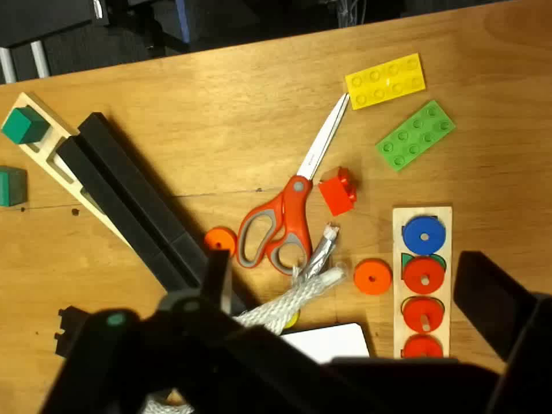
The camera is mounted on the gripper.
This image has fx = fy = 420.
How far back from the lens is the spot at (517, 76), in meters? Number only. 0.371
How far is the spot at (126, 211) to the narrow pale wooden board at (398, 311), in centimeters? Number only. 29.7
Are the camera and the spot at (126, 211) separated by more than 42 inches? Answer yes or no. no
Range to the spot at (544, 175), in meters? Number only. 0.385
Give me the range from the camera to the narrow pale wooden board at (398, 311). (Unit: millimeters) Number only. 428
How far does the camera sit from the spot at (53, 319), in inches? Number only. 20.6
